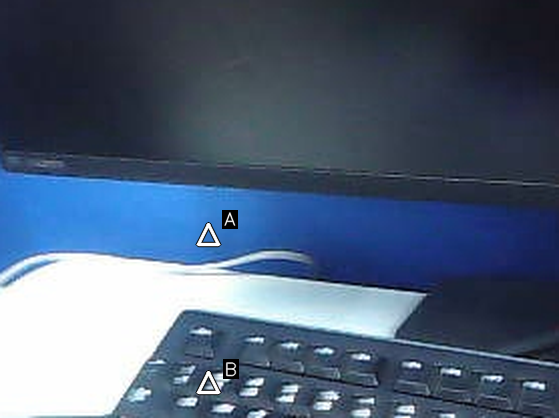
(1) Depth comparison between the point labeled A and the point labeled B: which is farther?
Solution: the point labeled A
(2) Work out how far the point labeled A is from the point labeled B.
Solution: 17.2 cm
